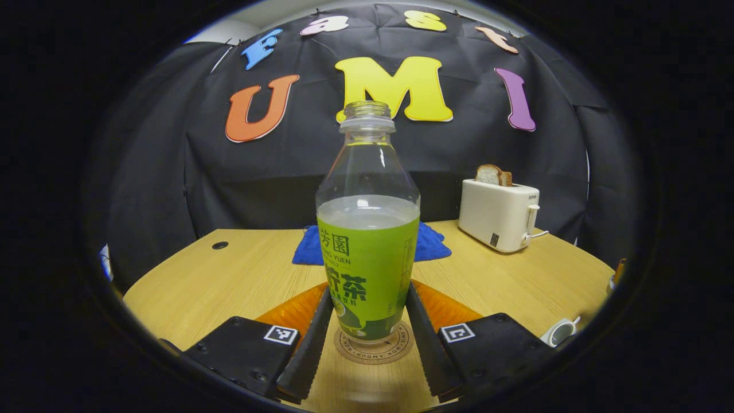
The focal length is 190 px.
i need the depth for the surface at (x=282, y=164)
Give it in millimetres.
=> That's 457 millimetres.
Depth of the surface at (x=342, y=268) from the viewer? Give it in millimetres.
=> It's 92 millimetres away.
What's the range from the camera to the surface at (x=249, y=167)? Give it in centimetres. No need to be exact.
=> About 46 centimetres.
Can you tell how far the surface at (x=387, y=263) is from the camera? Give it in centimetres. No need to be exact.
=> I'd estimate 9 centimetres.
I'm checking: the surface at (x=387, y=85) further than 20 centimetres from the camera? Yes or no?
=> Yes.
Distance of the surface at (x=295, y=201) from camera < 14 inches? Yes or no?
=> No.
